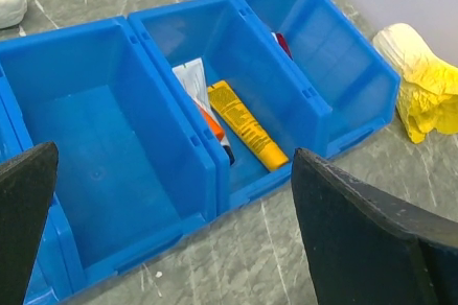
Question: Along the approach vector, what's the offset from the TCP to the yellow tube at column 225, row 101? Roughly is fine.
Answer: 11 in

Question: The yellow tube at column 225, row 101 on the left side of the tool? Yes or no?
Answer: no

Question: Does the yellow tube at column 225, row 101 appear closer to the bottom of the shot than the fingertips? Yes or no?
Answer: no

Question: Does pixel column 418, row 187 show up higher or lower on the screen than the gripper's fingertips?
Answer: lower

